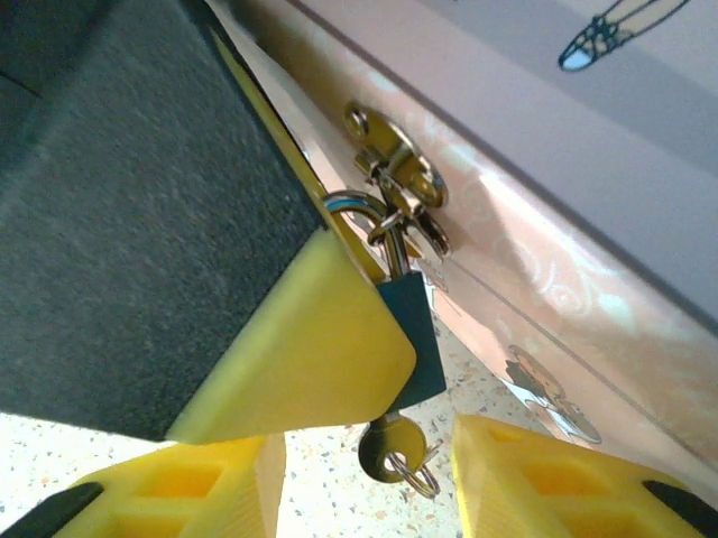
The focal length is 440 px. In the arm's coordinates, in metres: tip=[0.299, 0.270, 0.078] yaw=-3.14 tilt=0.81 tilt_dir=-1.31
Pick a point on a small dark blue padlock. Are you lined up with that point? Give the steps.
Small dark blue padlock: at (402, 294)
Spot straight below the gripper: (367, 436)
Error right in the image ≈ 0.012 m
Error up in the image ≈ 0.025 m
Image right, in the arm's axes = (cos(yaw), sin(yaw)) = (cos(-3.14), sin(-3.14)) = (-1.000, -0.002)
Image up, in the arm's axes = (-sin(yaw), cos(yaw)) = (0.002, -1.000)
Move = error right × image right + error up × image up = 0.012 × (-1.000, -0.002) + 0.025 × (0.002, -1.000) = (-0.012, -0.025) m
New position = tip + move = (0.299, 0.270) + (-0.012, -0.025) = (0.287, 0.245) m
Length of the move = √((-0.012)² + (-0.025)²) = 0.028 m
Lined up (within 0.02 m)? 0.028 ≥ 0.02, so no
